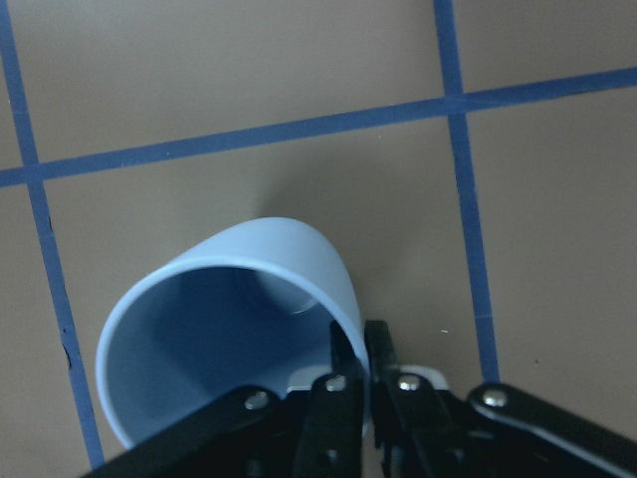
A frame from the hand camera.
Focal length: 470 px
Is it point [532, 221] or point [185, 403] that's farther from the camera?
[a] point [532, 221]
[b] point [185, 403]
[a] point [532, 221]
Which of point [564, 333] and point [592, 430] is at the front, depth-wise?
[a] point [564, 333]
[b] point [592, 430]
[b] point [592, 430]
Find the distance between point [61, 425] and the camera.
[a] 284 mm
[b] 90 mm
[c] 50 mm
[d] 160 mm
[a] 284 mm
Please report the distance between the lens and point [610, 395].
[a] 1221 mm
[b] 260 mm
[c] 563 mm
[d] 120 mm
[b] 260 mm
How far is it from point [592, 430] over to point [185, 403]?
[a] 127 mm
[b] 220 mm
[a] 127 mm
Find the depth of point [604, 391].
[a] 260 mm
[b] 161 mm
[a] 260 mm
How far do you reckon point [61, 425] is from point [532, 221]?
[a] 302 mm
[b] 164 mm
[a] 302 mm
